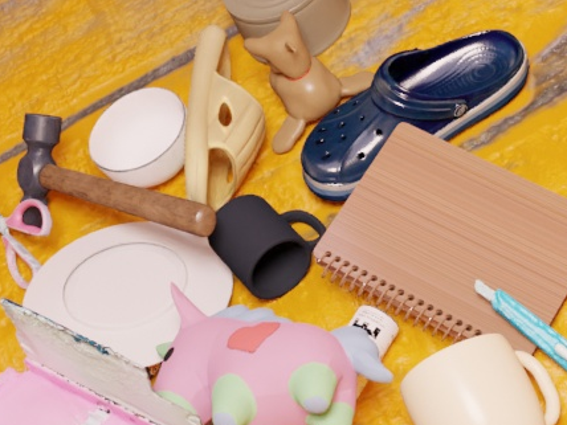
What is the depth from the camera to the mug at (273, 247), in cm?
116.6
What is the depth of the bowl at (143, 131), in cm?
130.0
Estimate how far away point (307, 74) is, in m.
1.202
